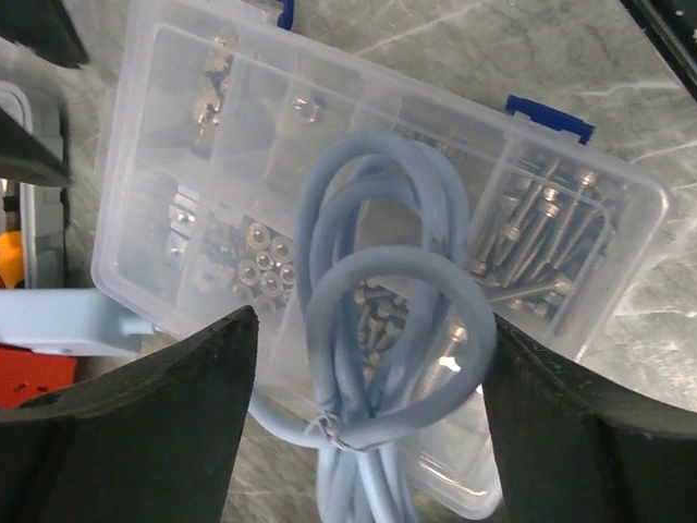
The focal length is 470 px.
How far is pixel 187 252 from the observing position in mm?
211

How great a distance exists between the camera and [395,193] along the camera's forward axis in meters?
0.137

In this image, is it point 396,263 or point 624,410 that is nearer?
point 624,410

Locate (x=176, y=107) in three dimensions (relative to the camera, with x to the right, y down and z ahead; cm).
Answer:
(-6.7, -6.1, 19.1)

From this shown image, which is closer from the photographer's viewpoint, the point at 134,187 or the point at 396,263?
the point at 396,263

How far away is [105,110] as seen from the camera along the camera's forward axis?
0.264 meters

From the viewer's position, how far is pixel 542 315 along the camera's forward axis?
0.183 meters

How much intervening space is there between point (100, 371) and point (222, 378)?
0.725 ft

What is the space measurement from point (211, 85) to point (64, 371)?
18.2 centimetres

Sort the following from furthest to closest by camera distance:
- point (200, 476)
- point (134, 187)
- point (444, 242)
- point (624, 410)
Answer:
point (134, 187), point (444, 242), point (200, 476), point (624, 410)

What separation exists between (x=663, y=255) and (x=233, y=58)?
17.4cm

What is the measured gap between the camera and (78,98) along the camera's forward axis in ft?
0.886

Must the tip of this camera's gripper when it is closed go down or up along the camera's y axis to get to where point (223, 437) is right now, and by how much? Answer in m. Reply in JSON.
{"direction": "down", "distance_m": 0.026}

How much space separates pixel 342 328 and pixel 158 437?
6.1 cm

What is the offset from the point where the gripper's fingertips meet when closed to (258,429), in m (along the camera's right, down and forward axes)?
(-0.056, 0.075, 0.115)

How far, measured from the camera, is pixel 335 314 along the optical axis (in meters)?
0.132

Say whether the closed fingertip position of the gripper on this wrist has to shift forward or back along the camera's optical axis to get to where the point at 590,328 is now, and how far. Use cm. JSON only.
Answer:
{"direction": "forward", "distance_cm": 2.7}

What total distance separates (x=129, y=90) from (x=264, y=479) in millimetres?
210

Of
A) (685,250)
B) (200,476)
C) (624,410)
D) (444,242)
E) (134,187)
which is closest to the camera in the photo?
(624,410)

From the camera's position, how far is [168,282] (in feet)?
0.706

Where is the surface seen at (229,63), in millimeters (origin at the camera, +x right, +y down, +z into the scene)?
(-44, -74, 180)

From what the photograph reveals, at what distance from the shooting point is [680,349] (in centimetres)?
16.4

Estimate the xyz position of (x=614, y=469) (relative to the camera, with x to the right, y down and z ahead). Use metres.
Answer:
(0.034, 0.027, 0.057)

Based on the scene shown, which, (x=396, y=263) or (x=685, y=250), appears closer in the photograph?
(x=396, y=263)

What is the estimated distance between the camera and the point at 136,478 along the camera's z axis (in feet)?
0.266

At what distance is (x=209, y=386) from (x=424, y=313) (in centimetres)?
6.0

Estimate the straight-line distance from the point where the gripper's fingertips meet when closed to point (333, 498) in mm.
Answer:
66
